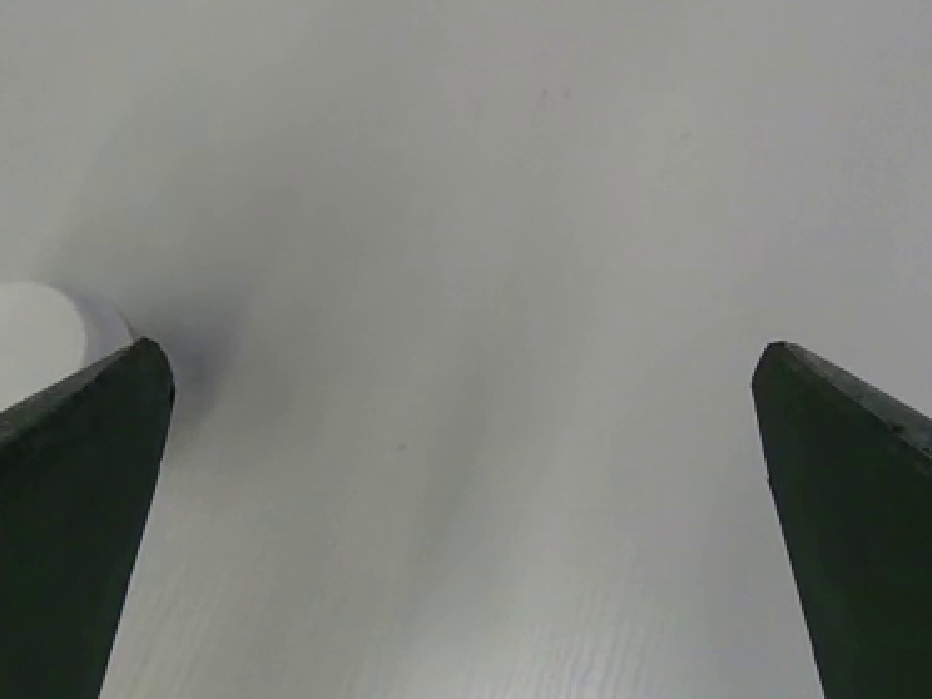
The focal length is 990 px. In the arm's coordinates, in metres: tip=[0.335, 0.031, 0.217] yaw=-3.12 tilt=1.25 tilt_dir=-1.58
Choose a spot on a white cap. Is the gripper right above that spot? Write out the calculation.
White cap: pixel (18, 339)
Where the gripper would land: (415, 513)
Offset right in the picture ~ -0.110 m
Offset up in the picture ~ 0.034 m
Picture right, in the arm's axes = (cos(yaw), sin(yaw)) = (cos(-3.12), sin(-3.12)) = (-1.000, -0.022)
Picture up, in the arm's axes = (-sin(yaw), cos(yaw)) = (0.022, -1.000)
Move = offset right * picture right + offset up * picture up = -0.110 * (-1.000, -0.022) + 0.034 * (0.022, -1.000) = (0.111, -0.032) m
Goal = tip + move = (0.335, 0.031) + (0.111, -0.032) = (0.446, -0.001) m
Distance to move = sqrt(0.111**2 + (-0.032)**2) = 0.116 m
Lined up (within 0.02 m)? 0.116 >= 0.02, so no
